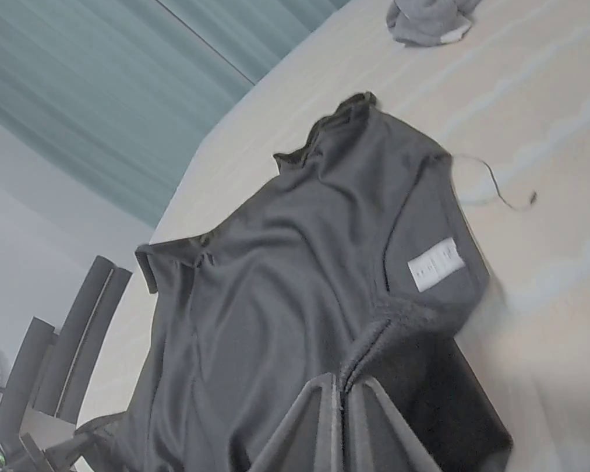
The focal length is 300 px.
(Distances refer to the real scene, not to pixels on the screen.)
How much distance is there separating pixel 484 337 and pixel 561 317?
0.04 m

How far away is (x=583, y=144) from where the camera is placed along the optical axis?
0.398ft

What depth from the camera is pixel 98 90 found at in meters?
1.63

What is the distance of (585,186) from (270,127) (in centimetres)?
56.4

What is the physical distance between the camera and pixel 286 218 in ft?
1.05

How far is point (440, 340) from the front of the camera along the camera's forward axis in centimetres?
13.1

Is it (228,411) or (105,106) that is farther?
(105,106)

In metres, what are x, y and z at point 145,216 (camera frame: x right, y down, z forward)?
(-1.310, -0.160, 2.526)

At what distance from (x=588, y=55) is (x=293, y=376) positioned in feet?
1.04

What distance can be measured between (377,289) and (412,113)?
18.0 centimetres

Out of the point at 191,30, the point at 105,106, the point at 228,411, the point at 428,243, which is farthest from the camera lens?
the point at 105,106

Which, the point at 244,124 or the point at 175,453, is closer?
the point at 175,453

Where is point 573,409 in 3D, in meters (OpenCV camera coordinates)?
(0.108, 0.072, 0.080)

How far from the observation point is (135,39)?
4.544 ft

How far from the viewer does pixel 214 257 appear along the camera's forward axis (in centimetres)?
44.1

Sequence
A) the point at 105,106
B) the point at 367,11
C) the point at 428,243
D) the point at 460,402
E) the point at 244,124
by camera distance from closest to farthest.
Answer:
1. the point at 460,402
2. the point at 428,243
3. the point at 367,11
4. the point at 244,124
5. the point at 105,106

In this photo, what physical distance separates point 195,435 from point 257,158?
1.450 ft

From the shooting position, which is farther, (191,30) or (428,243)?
(191,30)

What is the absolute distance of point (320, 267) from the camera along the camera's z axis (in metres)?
0.24

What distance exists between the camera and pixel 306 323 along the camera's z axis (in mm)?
216

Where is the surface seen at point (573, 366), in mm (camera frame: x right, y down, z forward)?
(114, 57, 88)

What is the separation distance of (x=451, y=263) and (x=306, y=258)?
0.13m

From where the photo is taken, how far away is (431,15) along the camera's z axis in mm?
260
